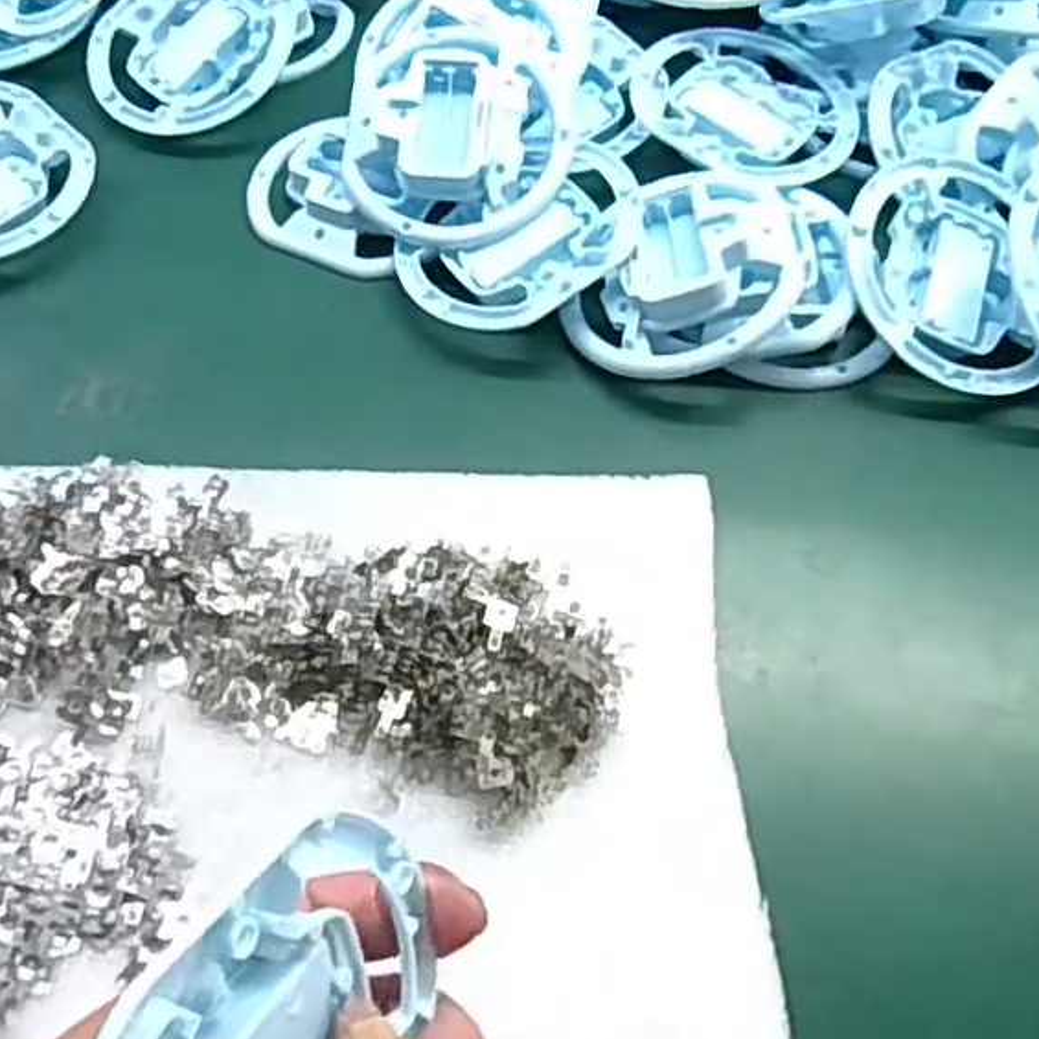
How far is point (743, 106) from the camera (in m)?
0.505
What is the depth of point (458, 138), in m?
0.458
